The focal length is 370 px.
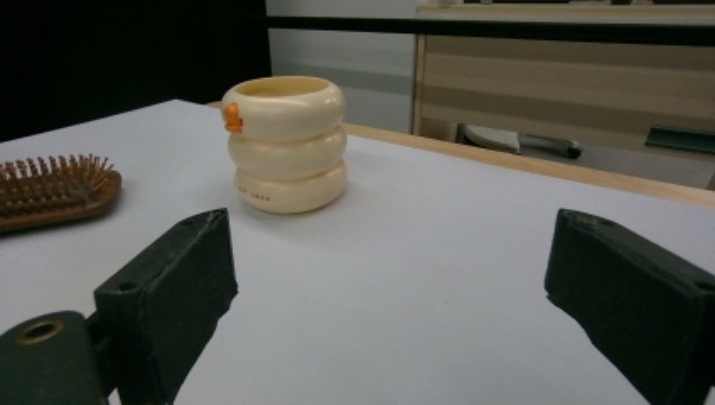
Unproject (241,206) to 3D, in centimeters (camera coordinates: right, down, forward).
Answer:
(-10.2, 0.4, 32.8)

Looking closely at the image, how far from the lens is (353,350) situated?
195mm

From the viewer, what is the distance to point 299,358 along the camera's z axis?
0.19 meters

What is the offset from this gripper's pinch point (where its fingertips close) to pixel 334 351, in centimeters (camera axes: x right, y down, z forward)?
(-2.0, 7.3, 8.1)

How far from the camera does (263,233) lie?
0.29 meters

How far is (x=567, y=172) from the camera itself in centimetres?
42.7

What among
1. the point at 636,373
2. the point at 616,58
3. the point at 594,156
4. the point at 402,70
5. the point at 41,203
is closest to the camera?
the point at 636,373

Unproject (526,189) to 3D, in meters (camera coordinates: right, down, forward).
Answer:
(0.163, -0.012, 0.348)

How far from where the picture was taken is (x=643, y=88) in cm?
110.4

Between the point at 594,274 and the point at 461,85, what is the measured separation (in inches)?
56.63

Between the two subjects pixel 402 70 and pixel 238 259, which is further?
pixel 402 70

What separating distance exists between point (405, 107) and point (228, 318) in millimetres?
1412

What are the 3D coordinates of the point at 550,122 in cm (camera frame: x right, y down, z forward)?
(69.2, -28.4, 130.0)

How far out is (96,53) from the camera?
1.25m

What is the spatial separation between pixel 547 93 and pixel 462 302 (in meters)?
1.27

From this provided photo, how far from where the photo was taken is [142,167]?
40.4 cm

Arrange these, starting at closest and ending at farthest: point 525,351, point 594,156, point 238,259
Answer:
1. point 525,351
2. point 238,259
3. point 594,156

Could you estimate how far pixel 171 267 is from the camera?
0.220 feet

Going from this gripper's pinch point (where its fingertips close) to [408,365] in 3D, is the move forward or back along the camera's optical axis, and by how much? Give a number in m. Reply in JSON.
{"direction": "forward", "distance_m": 0.074}

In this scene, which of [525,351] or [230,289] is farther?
[525,351]

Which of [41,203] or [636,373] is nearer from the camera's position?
[636,373]

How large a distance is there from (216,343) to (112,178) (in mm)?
230

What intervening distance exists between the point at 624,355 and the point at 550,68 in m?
1.37

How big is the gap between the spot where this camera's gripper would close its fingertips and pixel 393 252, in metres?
0.16

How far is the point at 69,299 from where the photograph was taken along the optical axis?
0.752ft

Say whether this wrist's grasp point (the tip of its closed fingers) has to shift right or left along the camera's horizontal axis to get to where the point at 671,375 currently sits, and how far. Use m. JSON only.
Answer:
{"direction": "right", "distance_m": 0.047}

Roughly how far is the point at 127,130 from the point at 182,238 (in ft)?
1.76
